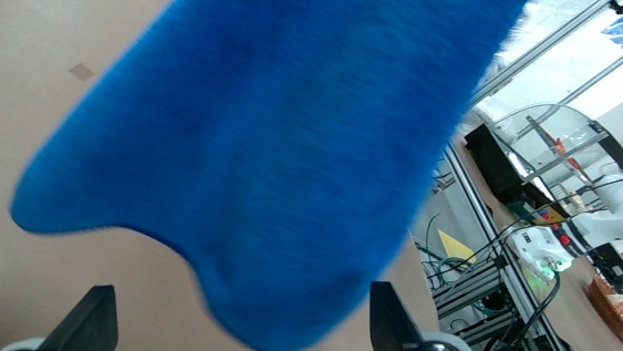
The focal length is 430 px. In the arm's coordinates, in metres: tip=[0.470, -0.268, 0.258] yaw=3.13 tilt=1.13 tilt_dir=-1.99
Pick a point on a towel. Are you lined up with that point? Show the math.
Towel: pixel (267, 133)
Spot straight below the gripper: (217, 311)
Gap right in the image ≈ -0.020 m (as if seen from straight overhead; perspective puts the point's pixel right of the landing spot)
Gap up in the image ≈ 0.043 m
Image right, in the arm's axes = (cos(yaw), sin(yaw)) = (cos(3.13), sin(3.13)) = (-1.000, 0.012)
Image up, in the arm's axes = (-sin(yaw), cos(yaw)) = (-0.012, -1.000)
Move = gap right × image right + gap up × image up = -0.020 × (-1.000, 0.012) + 0.043 × (-0.012, -1.000) = (0.019, -0.043) m
New position = tip + move = (0.470, -0.268) + (0.019, -0.043) = (0.489, -0.311) m
Length of the move = √(0.019² + (-0.043)²) = 0.047 m
Lined up (within 0.02 m)? 0.047 ≥ 0.02, so no
